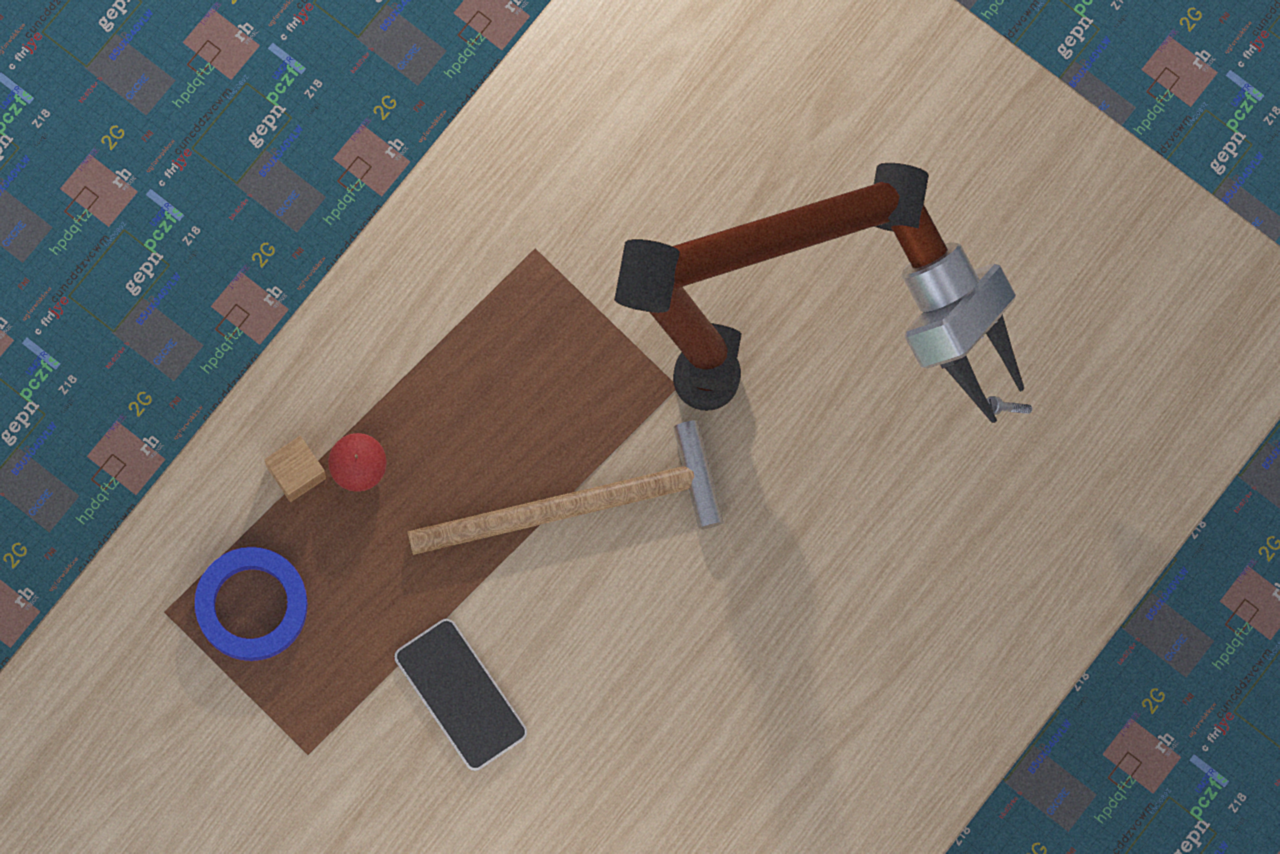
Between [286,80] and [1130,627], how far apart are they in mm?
1206

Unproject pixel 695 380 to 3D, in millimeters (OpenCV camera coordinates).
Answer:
(56, -47, 4534)

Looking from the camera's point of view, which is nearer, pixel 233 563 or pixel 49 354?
pixel 233 563

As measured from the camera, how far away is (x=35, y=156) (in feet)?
17.587

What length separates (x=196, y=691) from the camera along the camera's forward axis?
4580 mm

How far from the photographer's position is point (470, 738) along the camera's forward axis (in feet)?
14.992

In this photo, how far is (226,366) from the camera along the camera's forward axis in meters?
5.319

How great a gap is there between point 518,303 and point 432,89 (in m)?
0.787

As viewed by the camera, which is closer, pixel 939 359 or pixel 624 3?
pixel 939 359

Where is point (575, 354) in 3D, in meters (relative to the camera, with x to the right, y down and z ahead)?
(-0.067, -0.076, 4.657)

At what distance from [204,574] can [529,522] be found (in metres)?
0.337

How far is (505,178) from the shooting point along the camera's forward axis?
469.2 cm

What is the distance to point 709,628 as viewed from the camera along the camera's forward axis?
15.120ft

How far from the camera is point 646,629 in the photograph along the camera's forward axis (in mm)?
4606

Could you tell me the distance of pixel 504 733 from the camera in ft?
14.998

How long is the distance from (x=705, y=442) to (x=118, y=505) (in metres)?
0.939

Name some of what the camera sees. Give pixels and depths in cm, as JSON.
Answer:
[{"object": "phone", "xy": [460, 694], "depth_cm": 457.8}, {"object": "hammer", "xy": [591, 500], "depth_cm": 460.3}]

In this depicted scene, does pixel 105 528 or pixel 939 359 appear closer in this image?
pixel 939 359
